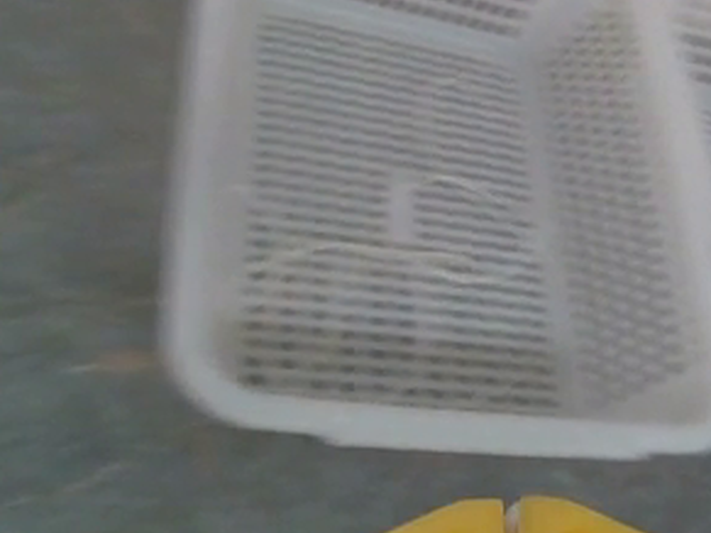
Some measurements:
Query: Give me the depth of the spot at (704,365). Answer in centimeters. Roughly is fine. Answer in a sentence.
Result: The distance between the lens and the spot at (704,365) is 45 centimeters.
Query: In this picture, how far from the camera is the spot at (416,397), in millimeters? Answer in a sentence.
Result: In this image, the depth of the spot at (416,397) is roughly 501 millimeters.
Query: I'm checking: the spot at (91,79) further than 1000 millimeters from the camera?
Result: no
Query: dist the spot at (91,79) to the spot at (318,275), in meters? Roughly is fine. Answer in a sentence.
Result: The direct distance between the spot at (91,79) and the spot at (318,275) works out to 0.16 meters.
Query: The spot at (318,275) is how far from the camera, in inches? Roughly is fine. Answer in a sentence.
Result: The camera is separated from the spot at (318,275) by 20 inches.
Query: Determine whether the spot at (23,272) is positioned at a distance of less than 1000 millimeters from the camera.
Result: yes
